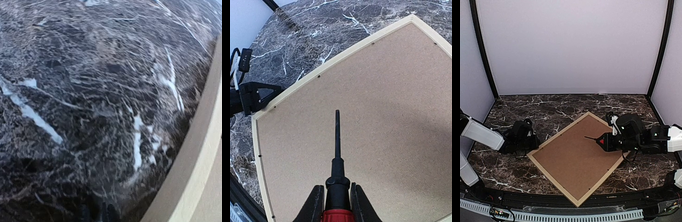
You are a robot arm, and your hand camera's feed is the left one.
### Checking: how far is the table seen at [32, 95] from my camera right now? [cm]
10.2

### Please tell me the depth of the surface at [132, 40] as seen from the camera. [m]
0.158

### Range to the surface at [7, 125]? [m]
0.090

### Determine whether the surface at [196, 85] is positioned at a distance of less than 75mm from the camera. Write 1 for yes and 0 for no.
0

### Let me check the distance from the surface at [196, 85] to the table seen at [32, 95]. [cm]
16.3

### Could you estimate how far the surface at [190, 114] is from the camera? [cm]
16.3

